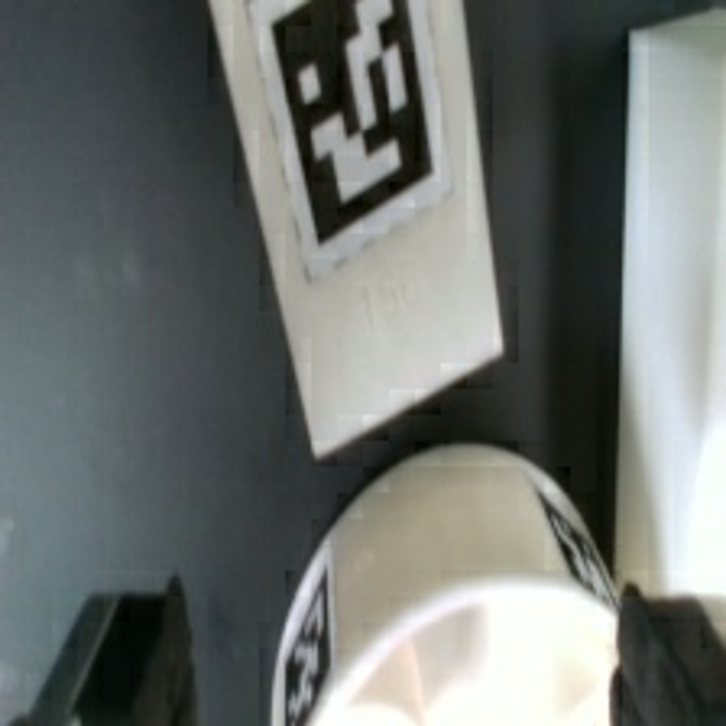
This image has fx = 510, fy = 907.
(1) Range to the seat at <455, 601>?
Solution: 10.4 cm or so.
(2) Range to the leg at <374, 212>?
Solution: 8.3 cm or so.
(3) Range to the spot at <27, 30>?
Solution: 10.1 cm or so.
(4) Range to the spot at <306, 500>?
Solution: 13.2 cm or so.
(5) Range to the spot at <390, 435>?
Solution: 13.1 cm or so.
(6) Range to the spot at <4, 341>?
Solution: 11.5 cm or so.
